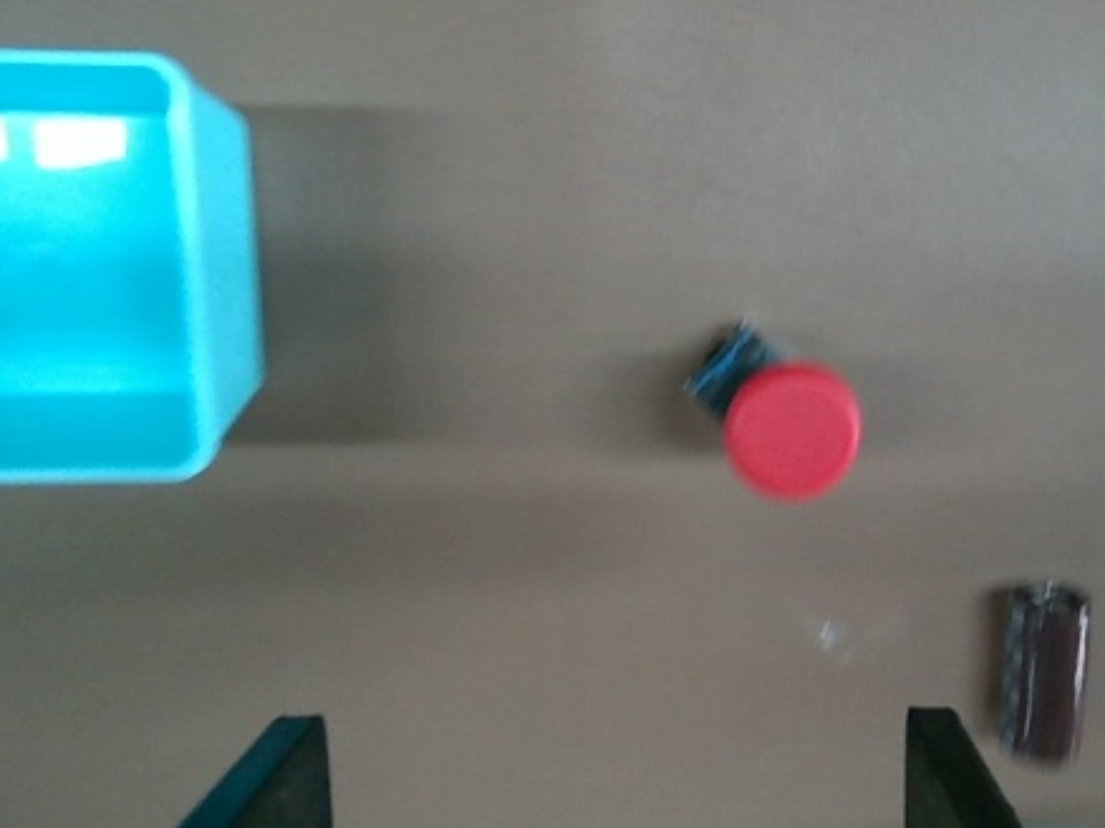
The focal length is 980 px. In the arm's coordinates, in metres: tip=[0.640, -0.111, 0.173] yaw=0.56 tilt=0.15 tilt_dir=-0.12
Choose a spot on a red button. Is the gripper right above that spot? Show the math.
Red button: at (795, 415)
Spot straight below the gripper: (593, 451)
Gap right in the image ≈ 0.054 m
Gap up in the image ≈ 0.028 m
Image right, in the arm's axes = (cos(yaw), sin(yaw)) = (cos(0.56), sin(0.56)) = (0.847, 0.531)
Image up, in the arm's axes = (-sin(yaw), cos(yaw)) = (-0.531, 0.847)
Move = gap right × image right + gap up × image up = 0.054 × (0.847, 0.531) + 0.028 × (-0.531, 0.847) = (0.031, 0.052) m
Goal = tip + move = (0.640, -0.111) + (0.031, 0.052) = (0.671, -0.059) m
Distance to move = √(0.031² + 0.052²) = 0.061 m
Lined up (within 0.02 m)? 0.061 ≥ 0.02, so no
